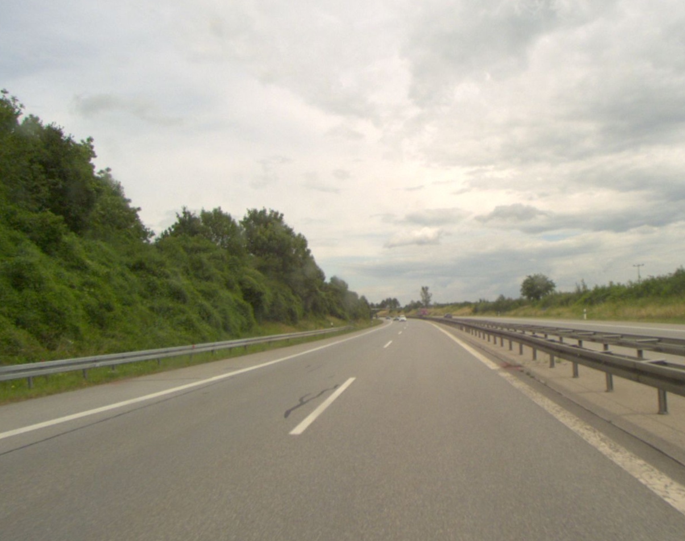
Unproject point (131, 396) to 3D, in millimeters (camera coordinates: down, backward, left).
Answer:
(2972, -12626, 4773)

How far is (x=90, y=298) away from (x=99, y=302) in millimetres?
447

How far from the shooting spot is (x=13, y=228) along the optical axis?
24467mm

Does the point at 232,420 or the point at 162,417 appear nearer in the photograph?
the point at 232,420

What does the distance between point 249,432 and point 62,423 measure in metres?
3.89

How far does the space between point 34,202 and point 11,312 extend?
1041 centimetres

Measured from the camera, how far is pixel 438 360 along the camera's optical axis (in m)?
16.9

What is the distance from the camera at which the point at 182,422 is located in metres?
8.80

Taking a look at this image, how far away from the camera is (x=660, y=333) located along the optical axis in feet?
71.5

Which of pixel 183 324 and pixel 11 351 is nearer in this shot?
pixel 11 351

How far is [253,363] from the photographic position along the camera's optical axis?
2011 centimetres

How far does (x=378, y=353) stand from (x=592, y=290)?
49009 mm

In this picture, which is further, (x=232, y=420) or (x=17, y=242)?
(x=17, y=242)

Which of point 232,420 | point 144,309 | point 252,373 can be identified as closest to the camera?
point 232,420

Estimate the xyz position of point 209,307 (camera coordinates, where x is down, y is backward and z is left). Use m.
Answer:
(2.37, -32.94, 7.79)

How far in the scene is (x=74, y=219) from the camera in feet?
100

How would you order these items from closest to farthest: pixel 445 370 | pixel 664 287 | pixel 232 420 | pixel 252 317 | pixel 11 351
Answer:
pixel 232 420, pixel 445 370, pixel 11 351, pixel 252 317, pixel 664 287

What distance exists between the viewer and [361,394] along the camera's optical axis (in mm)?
10721

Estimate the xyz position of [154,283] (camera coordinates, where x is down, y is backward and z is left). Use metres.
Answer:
(0.92, -31.83, 10.52)

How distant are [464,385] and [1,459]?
319 inches

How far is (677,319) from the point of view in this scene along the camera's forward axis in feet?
100

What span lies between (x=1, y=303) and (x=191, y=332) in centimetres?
1106

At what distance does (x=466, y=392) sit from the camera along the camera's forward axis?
1025 cm
